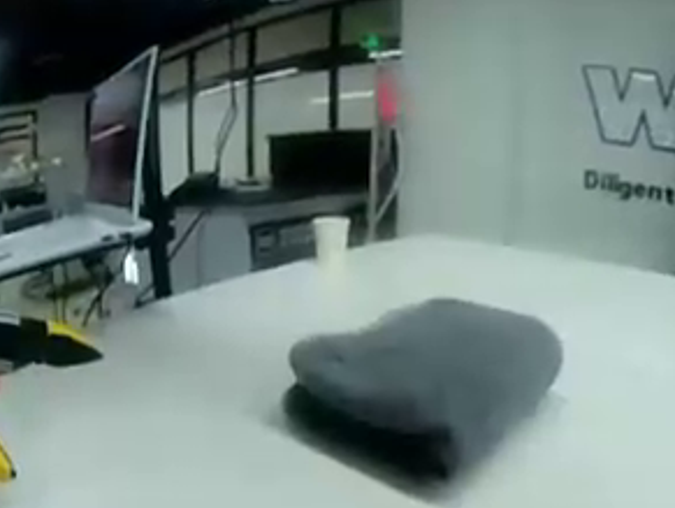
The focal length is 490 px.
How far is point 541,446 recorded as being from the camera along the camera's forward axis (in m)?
0.329

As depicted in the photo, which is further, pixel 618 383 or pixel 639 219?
pixel 639 219

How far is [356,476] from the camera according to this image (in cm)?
30.5

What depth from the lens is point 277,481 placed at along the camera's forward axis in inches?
11.89

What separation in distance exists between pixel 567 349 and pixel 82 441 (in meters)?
0.518

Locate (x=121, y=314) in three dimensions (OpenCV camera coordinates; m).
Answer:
(-0.328, 0.078, 0.693)

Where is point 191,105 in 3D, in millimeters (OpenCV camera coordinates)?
(-1537, -1629, 4917)

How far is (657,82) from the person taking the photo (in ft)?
7.173

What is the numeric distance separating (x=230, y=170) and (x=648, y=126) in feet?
12.168

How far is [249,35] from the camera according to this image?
4362 mm

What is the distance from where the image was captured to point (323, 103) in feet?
13.188

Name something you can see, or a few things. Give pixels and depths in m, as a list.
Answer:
- towel [430, 381]: 0.314 m
- paper cup [332, 237]: 0.946 m

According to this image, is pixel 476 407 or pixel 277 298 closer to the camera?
pixel 476 407

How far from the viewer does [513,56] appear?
8.617 feet

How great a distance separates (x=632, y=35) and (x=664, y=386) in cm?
262.5

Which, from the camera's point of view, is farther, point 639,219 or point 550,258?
point 639,219

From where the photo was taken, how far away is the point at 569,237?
8.621 ft

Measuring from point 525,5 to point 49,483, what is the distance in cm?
308.4
